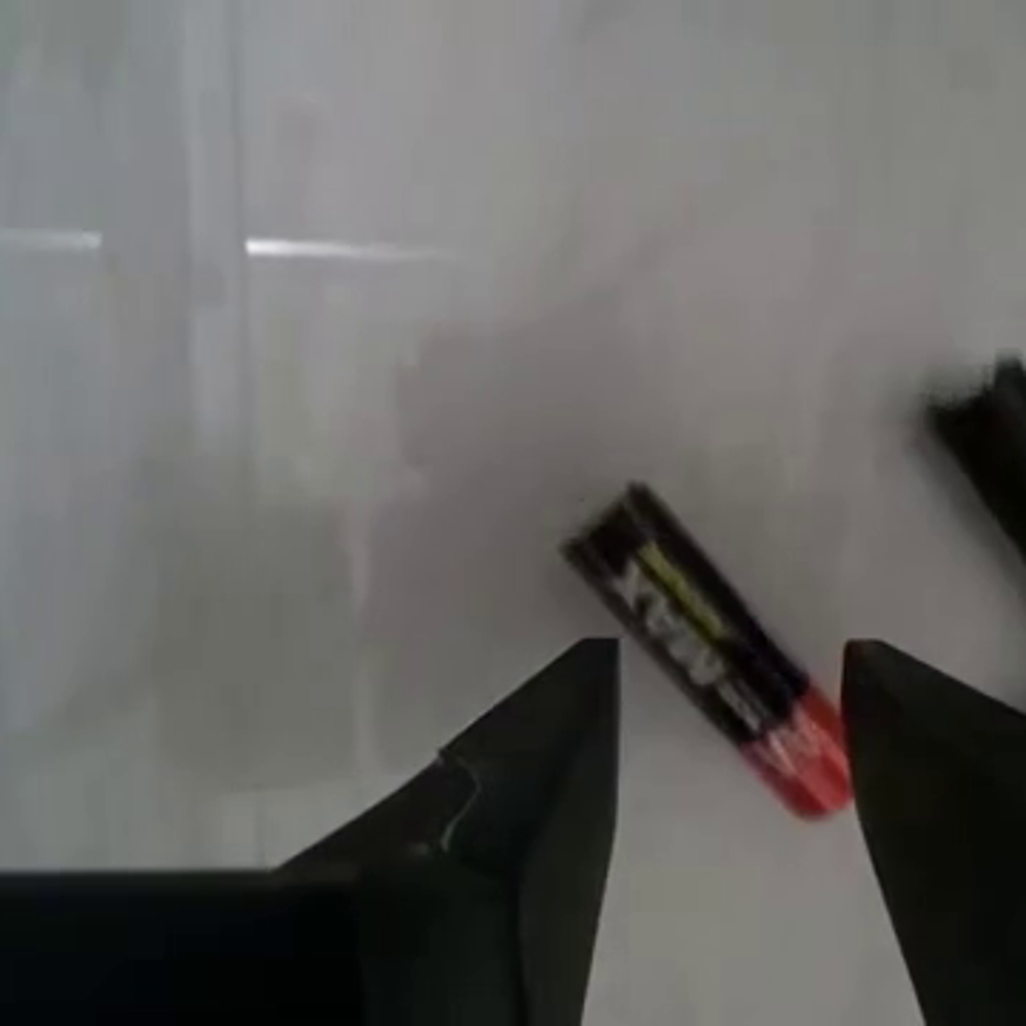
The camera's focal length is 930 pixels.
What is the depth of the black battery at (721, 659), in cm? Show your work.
Actual span: about 1.2 cm
Endpoints: (684, 692), (759, 627)
Apparent span = sqrt((759 - 684)^2 + (692 - 627)^2) = 99 px
Distance from the camera = focal length * actual span / apparent span = 930 * 1.2 / 99 = 11.3 cm
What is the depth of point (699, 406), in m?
0.124
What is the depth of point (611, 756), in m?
0.094
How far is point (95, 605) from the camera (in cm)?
11.8
